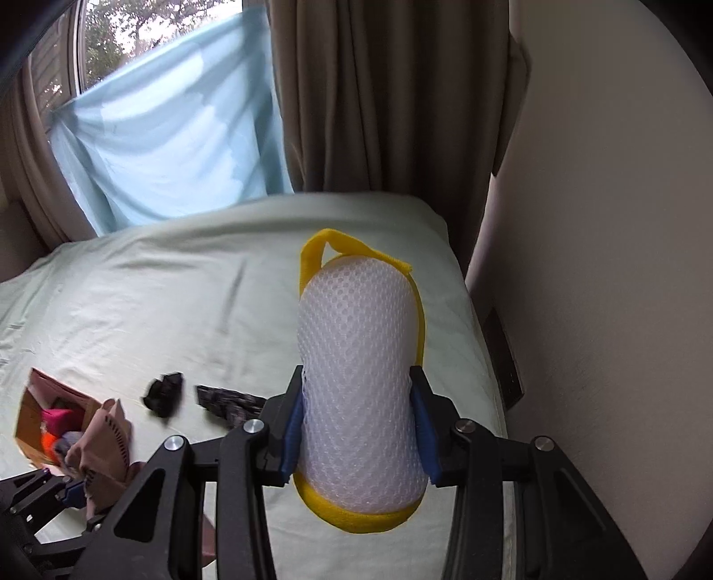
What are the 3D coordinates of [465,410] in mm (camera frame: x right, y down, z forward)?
(138, 135, 316)

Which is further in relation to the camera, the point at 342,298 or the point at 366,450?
the point at 342,298

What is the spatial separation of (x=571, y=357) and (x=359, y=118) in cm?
65.1

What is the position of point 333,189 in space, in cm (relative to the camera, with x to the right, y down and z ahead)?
(-5.9, -28.8, 64.3)

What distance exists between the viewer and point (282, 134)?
0.554m

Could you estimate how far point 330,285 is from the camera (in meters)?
0.110

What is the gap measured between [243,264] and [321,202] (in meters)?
0.218

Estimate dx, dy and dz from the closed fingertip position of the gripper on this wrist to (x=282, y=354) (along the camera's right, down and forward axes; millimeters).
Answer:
(-110, 36, 257)

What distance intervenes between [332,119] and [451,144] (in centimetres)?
29.9

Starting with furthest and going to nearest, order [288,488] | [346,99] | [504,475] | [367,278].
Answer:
[346,99] > [288,488] > [367,278] > [504,475]

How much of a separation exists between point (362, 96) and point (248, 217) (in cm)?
38.4

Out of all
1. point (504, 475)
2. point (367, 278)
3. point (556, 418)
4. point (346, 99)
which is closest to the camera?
point (504, 475)

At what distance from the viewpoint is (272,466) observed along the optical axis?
0.209ft

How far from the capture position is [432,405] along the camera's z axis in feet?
0.281

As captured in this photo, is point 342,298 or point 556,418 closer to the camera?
point 342,298

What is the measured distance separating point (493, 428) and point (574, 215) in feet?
1.142

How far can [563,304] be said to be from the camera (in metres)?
0.373

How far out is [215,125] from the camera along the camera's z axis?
657mm

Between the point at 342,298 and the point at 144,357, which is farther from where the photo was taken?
the point at 144,357

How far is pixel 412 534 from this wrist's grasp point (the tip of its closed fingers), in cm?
24.2

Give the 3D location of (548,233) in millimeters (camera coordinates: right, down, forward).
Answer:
(348, -130, 403)

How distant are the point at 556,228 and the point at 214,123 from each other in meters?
0.964

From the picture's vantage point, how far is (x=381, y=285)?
10.7 cm

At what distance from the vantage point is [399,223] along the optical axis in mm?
549

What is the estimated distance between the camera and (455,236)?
0.735m

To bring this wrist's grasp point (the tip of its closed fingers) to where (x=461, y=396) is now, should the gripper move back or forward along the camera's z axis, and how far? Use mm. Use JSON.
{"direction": "forward", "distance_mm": 201}

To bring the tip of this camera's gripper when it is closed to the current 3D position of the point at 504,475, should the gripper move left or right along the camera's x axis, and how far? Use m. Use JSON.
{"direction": "right", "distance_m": 0.042}
